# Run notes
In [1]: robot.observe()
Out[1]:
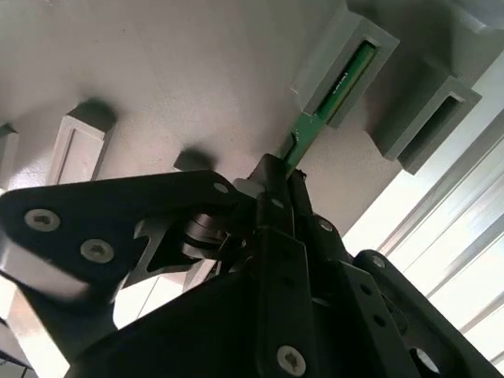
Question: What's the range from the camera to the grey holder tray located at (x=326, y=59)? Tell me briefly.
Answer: Close to 13.1 centimeters.

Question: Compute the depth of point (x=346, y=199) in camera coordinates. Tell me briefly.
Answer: The camera is 17.6 centimeters from point (x=346, y=199).

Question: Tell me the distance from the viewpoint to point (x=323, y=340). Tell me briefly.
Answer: Depth: 8.2 centimeters.

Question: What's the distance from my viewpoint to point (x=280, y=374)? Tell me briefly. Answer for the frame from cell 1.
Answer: Close to 6.1 centimeters.

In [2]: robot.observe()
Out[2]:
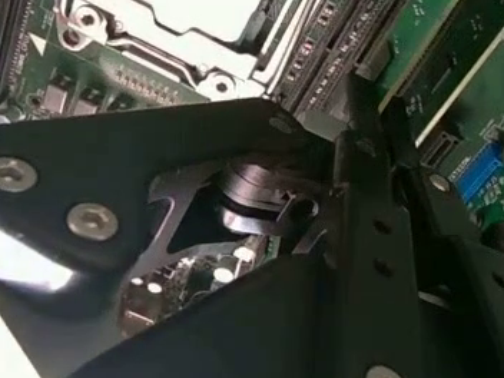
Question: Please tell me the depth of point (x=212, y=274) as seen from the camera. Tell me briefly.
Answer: 24.5 centimeters or so.

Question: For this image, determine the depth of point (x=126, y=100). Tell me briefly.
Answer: Roughly 20.3 centimeters.

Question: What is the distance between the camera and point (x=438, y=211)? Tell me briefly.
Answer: It's 11.7 centimeters away.

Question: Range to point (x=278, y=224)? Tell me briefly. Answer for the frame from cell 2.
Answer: It's roughly 11.6 centimeters from the lens.

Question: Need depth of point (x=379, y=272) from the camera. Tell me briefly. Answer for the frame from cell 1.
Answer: It's 11.7 centimeters away.

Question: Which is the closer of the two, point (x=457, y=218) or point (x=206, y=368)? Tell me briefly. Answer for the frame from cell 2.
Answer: Point (x=206, y=368) is nearer the lens.

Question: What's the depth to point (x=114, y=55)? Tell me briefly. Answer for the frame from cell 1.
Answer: 14.6 centimeters or so.

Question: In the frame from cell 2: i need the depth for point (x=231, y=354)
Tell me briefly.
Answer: Maybe 7.2 centimeters.

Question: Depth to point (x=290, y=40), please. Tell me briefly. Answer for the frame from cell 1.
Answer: Its depth is about 14.1 centimeters.

